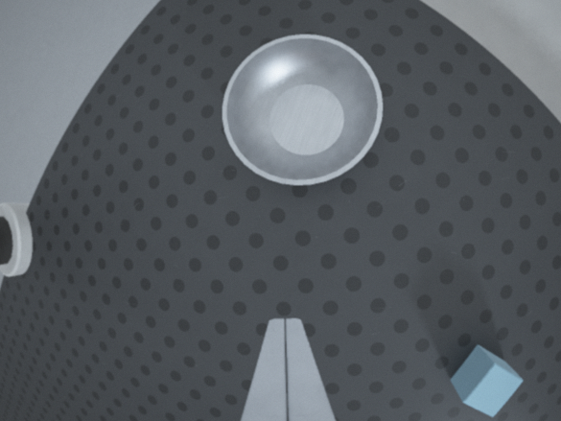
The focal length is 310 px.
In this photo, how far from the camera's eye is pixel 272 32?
8.84 inches

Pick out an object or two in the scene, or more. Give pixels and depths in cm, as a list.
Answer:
- cube (485, 381): 15.8 cm
- bowl (302, 109): 21.6 cm

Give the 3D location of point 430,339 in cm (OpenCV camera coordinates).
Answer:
(11.0, 9.4, 19.9)

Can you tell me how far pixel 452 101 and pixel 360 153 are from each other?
0.312ft

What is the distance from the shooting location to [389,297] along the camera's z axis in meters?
0.206

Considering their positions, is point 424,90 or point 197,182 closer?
point 424,90

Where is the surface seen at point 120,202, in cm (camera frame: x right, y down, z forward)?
(-14.2, -0.7, 25.2)

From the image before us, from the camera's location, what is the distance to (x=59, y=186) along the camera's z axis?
0.888 ft

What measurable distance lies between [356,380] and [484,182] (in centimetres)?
17.5

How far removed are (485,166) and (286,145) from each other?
0.484 feet

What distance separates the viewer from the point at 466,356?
0.632 ft

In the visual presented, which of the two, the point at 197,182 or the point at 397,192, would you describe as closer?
the point at 397,192

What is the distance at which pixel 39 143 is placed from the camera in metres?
1.061

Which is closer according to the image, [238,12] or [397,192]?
[397,192]

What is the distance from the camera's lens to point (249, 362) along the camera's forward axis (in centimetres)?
22.7

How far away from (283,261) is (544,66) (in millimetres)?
634

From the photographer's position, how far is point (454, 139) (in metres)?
0.197

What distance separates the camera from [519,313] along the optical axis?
184 mm
